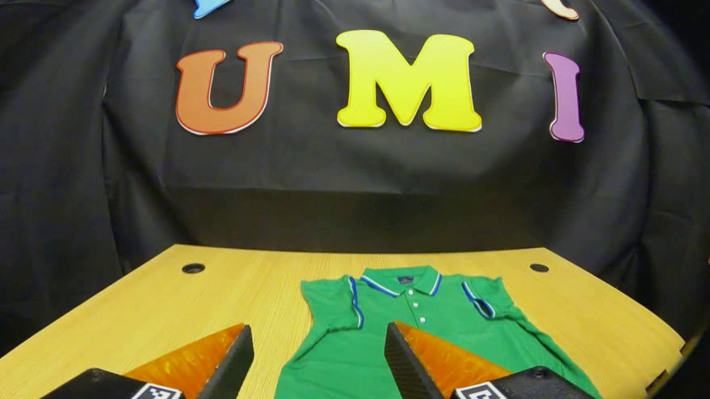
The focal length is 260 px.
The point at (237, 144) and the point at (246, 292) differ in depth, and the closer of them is the point at (246, 292).
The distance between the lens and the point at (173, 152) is 0.546 m.
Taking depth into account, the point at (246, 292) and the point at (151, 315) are 0.183 m apart.
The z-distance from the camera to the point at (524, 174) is 0.612 m.
